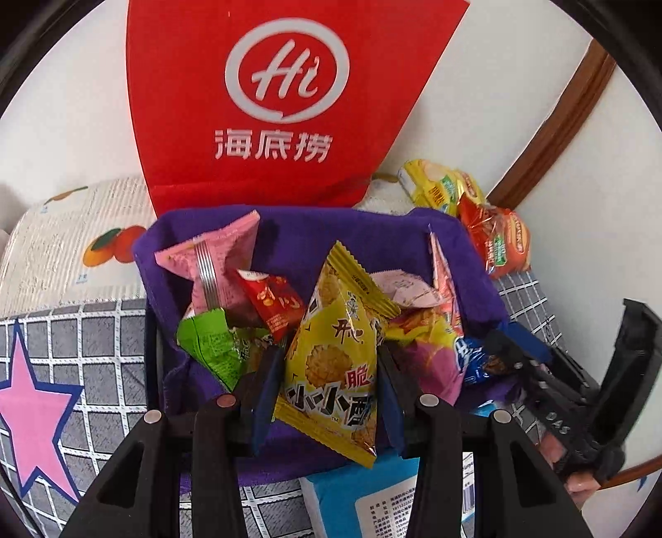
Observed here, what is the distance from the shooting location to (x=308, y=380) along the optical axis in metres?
0.096

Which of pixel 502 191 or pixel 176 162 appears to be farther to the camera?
pixel 502 191

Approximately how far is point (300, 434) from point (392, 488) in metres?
0.078

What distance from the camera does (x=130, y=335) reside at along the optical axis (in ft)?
0.514

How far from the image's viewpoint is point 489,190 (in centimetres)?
52.2

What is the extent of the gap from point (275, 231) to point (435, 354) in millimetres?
166

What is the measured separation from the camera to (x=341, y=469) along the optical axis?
12.2cm

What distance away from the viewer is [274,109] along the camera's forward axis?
5.87 inches

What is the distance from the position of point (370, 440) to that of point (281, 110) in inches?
8.33

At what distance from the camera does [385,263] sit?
26.1 cm

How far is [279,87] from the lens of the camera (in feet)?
0.437

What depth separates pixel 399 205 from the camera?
0.339 metres

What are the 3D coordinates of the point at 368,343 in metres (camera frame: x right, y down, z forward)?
(0.017, 0.022, 0.100)

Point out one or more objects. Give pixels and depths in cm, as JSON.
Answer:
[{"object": "purple cloth-lined basket", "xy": [364, 236], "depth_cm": 25.3}, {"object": "yellow cracker packet", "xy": [335, 356], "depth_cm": 9.5}, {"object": "red paper bag", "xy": [281, 104], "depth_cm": 14.6}, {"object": "blue box", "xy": [385, 501], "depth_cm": 10.5}]

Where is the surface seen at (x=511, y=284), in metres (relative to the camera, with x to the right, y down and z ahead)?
(0.301, -0.004, 0.334)

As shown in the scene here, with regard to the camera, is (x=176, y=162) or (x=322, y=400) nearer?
(x=322, y=400)

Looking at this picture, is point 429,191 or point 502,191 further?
point 502,191

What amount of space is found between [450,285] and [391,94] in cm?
19.3
